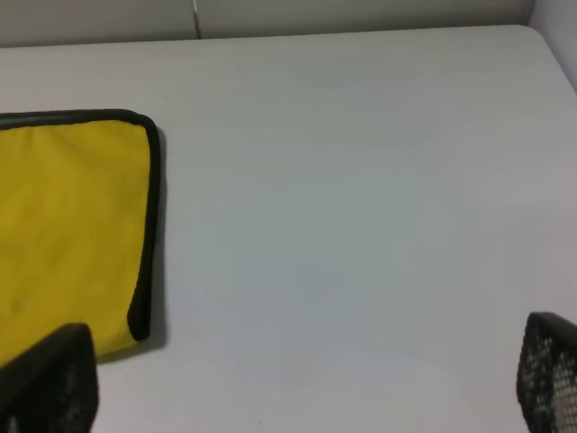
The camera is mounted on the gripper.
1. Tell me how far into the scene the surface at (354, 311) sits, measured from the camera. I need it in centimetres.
Close to 42.2 cm.
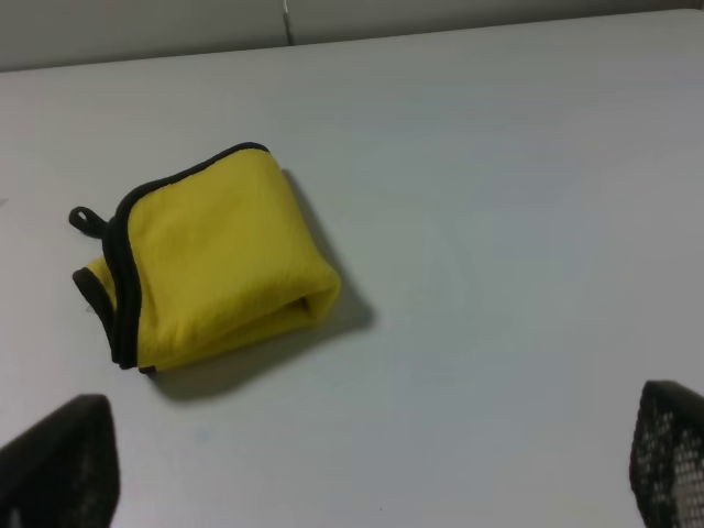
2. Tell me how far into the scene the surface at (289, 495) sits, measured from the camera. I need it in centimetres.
Close to 38.0 cm.
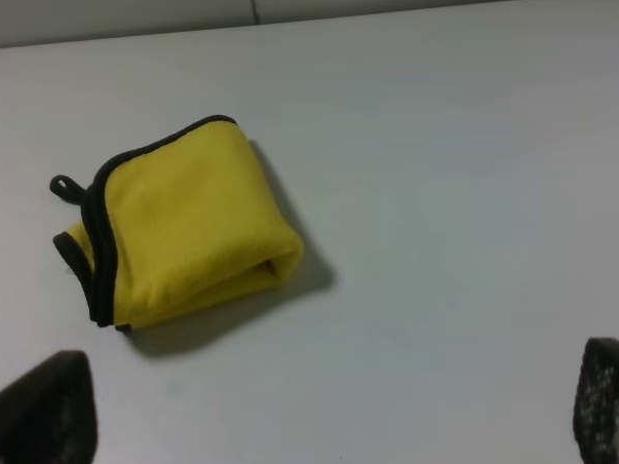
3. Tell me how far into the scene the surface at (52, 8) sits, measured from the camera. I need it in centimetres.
Close to 69.4 cm.
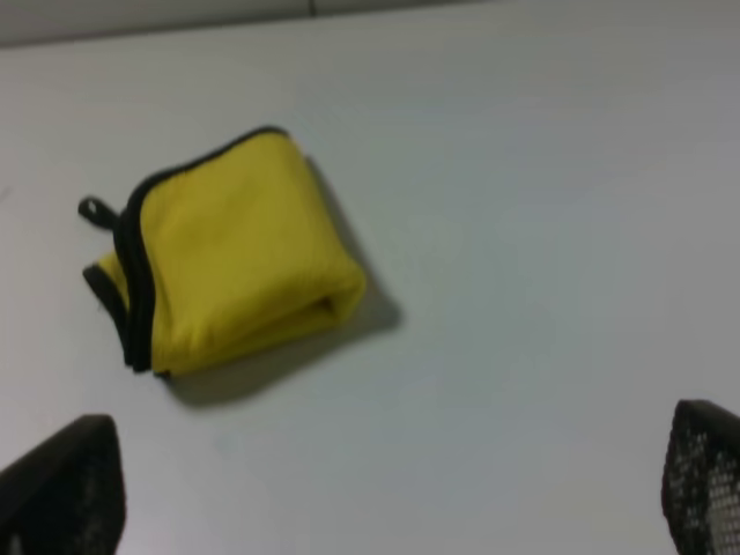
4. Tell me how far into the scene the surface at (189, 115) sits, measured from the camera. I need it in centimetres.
Close to 58.0 cm.
